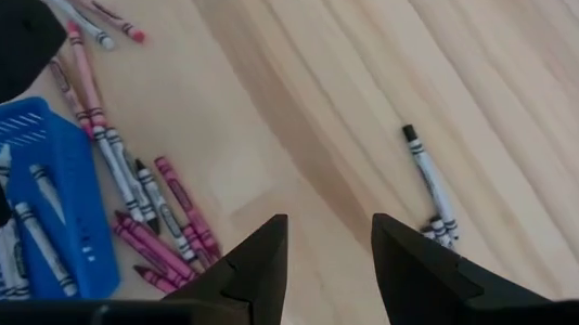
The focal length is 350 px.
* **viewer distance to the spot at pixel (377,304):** 26.0 centimetres.
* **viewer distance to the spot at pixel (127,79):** 28.7 centimetres.
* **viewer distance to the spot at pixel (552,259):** 25.2 centimetres.
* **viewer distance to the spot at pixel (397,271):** 8.4 centimetres.
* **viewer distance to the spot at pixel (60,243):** 28.0 centimetres.
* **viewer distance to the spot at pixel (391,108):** 26.8 centimetres.
